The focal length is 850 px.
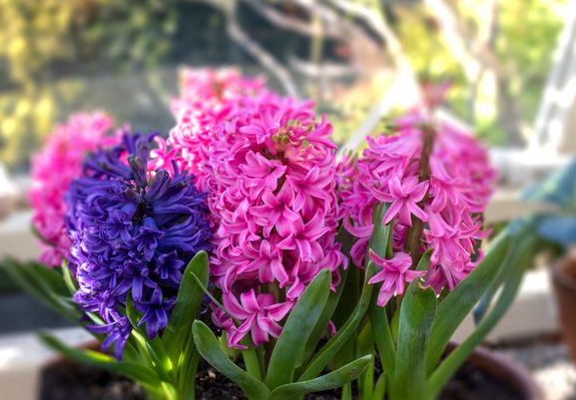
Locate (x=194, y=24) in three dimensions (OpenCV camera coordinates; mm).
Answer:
(-201, -378, 1825)

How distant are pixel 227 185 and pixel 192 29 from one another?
155 centimetres

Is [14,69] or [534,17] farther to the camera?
[534,17]

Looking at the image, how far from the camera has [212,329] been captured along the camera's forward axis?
378mm

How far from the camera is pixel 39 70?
175 cm

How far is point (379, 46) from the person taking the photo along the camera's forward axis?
77.4 inches

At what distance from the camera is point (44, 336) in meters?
0.40

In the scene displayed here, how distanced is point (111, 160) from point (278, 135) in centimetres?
9

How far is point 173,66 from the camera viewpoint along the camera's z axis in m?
1.78

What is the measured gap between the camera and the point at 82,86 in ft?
5.77

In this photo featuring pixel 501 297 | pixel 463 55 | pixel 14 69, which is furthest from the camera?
pixel 463 55

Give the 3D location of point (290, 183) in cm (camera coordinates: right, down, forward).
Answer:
(0, -1, 33)

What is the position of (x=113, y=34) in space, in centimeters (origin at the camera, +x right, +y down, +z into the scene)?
(-36, -35, 177)

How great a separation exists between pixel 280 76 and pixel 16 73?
545mm

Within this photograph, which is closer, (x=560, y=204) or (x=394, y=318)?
(x=394, y=318)

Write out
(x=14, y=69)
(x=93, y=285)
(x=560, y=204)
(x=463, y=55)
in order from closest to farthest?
1. (x=93, y=285)
2. (x=560, y=204)
3. (x=14, y=69)
4. (x=463, y=55)

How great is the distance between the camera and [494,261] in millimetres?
367

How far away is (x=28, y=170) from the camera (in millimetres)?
1814

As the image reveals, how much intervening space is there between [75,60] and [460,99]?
0.99 metres

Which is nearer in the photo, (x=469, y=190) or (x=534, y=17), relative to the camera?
(x=469, y=190)

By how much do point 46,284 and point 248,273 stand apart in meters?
0.14

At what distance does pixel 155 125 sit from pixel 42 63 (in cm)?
137

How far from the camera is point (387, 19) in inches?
79.6
